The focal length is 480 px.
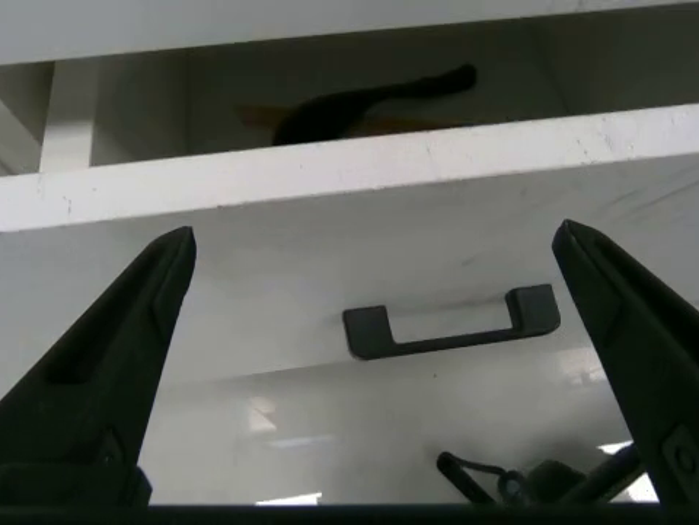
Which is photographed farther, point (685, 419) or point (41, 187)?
point (41, 187)

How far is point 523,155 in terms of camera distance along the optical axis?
0.155 metres

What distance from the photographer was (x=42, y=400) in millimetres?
75

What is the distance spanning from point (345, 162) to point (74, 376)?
98 millimetres

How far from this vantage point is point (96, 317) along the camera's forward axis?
3.57 inches

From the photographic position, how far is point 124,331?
0.298 ft

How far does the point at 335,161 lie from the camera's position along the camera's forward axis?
0.151 metres

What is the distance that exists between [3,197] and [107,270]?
3.8 cm

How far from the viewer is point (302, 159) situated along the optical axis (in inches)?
5.92

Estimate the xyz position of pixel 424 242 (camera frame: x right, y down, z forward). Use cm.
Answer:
(3.0, -0.8, 18.6)

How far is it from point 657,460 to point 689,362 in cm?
2.2

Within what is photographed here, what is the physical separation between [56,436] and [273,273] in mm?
122

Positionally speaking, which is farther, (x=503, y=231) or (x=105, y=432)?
(x=503, y=231)

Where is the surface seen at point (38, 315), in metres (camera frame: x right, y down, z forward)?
(-0.126, 0.022, 0.190)

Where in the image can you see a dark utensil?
(360, 101)

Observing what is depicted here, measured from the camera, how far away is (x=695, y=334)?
0.087 metres

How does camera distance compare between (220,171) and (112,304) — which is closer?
(112,304)

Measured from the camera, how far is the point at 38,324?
196mm
